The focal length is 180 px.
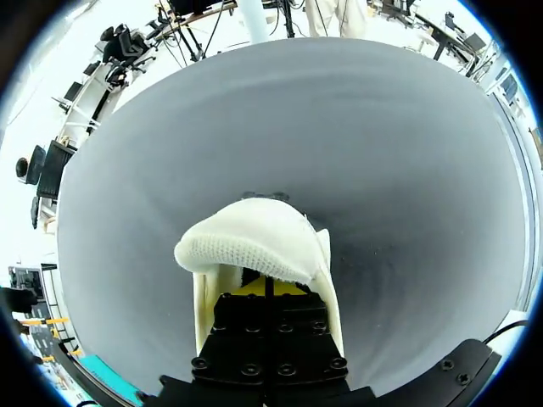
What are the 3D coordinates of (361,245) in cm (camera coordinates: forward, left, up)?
(14.8, -8.4, -3.5)

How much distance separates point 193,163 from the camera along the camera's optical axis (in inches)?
7.56

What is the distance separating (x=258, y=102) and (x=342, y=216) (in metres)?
0.165

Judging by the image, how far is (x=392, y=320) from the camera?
12.5cm

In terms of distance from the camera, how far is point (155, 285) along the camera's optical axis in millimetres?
174

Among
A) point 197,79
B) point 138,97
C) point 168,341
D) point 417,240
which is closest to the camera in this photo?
point 417,240

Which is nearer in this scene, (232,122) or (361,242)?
(361,242)

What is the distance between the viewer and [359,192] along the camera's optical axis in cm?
15.6

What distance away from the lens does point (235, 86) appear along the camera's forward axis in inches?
8.16

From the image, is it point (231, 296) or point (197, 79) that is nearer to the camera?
point (231, 296)

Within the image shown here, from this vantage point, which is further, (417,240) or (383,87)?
(383,87)

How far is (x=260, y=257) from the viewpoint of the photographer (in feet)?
0.241

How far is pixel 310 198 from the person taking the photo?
16.3 centimetres

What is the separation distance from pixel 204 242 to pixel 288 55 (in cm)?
29.7

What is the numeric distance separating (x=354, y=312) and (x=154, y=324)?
0.243 m

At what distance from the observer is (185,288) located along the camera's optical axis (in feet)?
0.547

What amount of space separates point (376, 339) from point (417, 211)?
0.142m

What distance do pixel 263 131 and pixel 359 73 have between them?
0.587ft

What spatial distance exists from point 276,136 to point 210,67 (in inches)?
8.20

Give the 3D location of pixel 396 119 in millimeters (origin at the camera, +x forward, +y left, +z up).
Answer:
(162, -158, 110)

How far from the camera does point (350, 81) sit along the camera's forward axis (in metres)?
0.181

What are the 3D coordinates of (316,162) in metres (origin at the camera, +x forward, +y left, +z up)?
(0.168, -0.046, 0.045)

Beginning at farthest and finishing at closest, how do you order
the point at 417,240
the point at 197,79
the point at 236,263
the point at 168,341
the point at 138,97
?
the point at 138,97 > the point at 197,79 > the point at 168,341 > the point at 417,240 > the point at 236,263
